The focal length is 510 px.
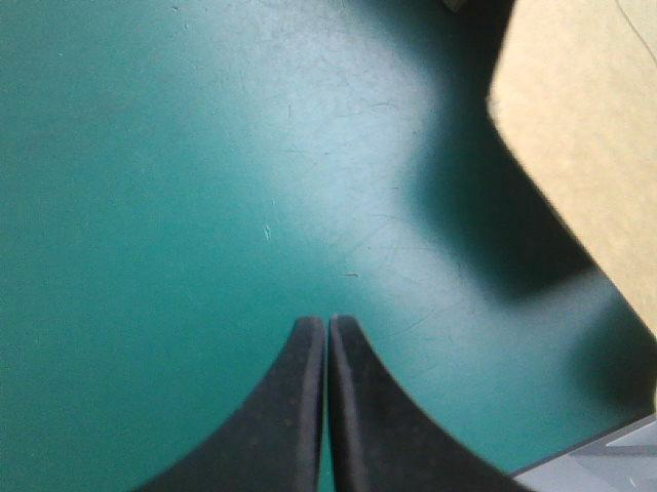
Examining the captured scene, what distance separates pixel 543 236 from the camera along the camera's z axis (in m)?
0.270

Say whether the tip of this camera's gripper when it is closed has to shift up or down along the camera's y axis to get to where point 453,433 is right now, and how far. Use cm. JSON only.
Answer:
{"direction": "down", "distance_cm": 8.0}

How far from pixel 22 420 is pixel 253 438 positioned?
0.867 ft

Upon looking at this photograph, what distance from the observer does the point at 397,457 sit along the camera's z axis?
65 millimetres

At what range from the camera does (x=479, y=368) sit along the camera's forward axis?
0.883 ft

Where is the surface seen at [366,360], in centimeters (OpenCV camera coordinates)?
(0.8, 2.6, 9.4)

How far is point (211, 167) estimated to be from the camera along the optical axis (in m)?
0.275

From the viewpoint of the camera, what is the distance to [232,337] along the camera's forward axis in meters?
0.272

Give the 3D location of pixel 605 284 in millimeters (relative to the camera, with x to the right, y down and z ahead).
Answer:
(147, 34, 269)

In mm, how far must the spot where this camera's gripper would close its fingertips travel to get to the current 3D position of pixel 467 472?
60

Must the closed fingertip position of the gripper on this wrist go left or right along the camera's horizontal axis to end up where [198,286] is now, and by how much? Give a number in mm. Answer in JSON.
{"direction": "left", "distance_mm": 69}

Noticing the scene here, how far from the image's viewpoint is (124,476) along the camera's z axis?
27.2 cm

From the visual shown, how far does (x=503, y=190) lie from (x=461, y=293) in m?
0.060

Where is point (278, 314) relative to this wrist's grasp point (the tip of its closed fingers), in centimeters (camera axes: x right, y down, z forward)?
(-2.6, 1.9, 15.2)

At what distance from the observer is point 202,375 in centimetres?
27.2

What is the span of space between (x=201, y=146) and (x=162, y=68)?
0.155 ft

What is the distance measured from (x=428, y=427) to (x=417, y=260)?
0.201 m

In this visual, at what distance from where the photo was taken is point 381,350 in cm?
27.0

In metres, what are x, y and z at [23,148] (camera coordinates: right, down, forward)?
(-0.162, -0.039, 0.276)

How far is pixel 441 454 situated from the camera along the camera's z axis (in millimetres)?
66

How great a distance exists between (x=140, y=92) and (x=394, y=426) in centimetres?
25.1

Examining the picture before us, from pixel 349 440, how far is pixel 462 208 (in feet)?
0.707
